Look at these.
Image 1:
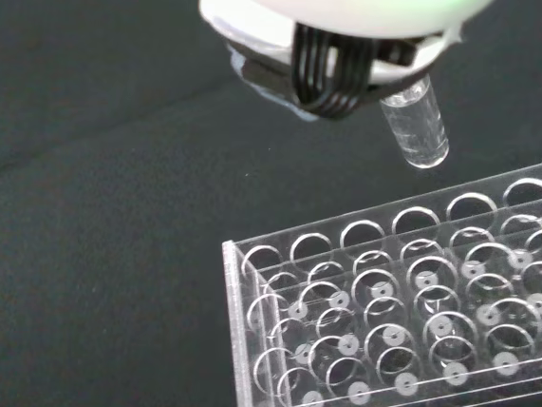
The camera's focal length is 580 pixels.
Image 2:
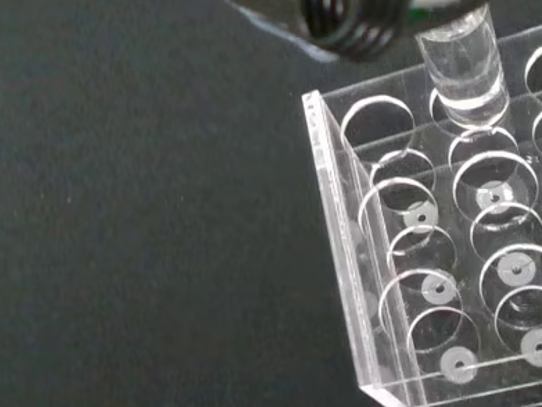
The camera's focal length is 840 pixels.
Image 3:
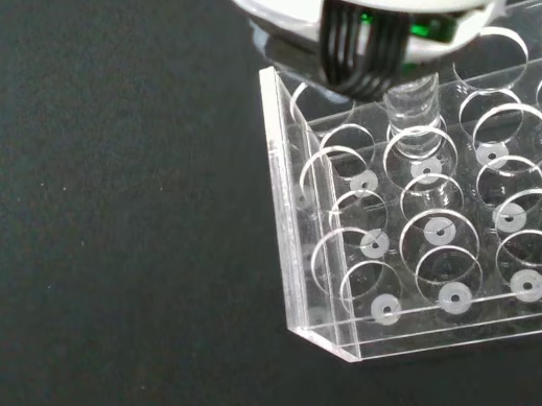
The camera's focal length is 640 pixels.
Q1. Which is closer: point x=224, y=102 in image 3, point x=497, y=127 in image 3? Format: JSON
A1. {"answer": "point x=497, y=127 in image 3"}

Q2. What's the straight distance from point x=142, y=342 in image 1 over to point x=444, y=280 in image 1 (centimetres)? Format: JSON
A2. {"answer_cm": 17.4}

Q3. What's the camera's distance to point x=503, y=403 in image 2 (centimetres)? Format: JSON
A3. {"answer_cm": 24.9}

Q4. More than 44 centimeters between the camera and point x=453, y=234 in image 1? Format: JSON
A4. {"answer": false}

